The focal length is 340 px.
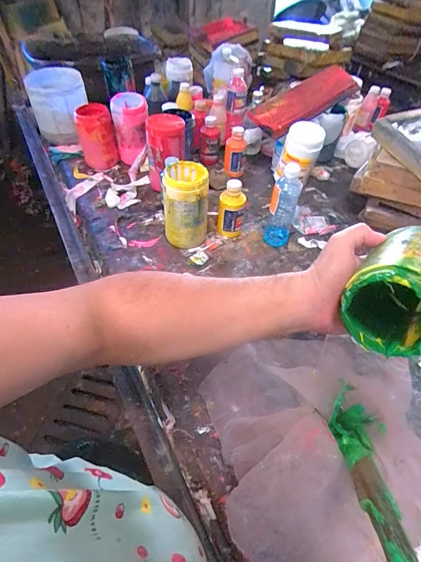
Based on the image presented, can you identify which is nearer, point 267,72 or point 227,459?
point 227,459

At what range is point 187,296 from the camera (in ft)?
1.196

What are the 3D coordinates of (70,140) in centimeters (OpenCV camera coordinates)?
(-43.9, -43.9, 108.0)

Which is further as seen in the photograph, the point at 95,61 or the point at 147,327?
the point at 95,61

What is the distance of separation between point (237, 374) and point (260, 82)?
168.5 cm

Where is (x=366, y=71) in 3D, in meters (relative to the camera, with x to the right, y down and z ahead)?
(0.965, -1.294, 2.145)

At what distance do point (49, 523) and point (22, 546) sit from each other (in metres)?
0.024

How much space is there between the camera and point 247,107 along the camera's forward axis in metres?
1.092

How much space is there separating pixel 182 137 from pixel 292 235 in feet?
1.168

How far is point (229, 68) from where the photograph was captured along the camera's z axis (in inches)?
49.28

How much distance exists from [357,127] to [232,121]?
54.6cm

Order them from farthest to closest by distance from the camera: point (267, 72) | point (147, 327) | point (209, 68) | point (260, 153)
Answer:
point (267, 72)
point (209, 68)
point (260, 153)
point (147, 327)

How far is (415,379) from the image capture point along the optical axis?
59.4 centimetres

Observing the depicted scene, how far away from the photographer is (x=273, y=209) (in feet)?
2.494

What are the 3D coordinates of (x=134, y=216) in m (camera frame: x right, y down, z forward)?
(-0.194, -0.162, 0.873)

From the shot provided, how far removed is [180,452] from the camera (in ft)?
1.618

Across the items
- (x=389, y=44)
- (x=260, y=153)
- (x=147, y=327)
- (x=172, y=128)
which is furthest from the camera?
(x=389, y=44)

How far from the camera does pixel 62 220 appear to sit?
869 mm

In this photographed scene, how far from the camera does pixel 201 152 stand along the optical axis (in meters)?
1.044

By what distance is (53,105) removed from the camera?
1020 millimetres

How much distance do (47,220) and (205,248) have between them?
216.3cm

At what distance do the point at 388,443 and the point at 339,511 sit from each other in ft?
0.283
